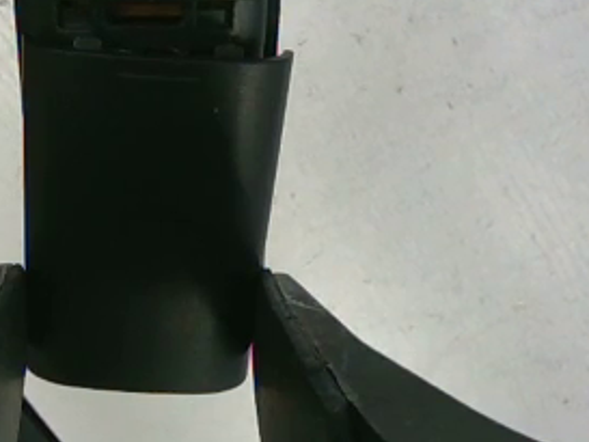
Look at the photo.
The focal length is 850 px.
Less than 50 cm from the camera: is that where the point at 557,356 is?
Options: No | Yes
Yes
Depth reading at the point at 454,272?
Options: 18 cm | 69 cm | 35 cm | 136 cm
35 cm
Please tell me the depth of the point at 14,123 as seen from the camera.
Options: 48 cm | 30 cm
30 cm
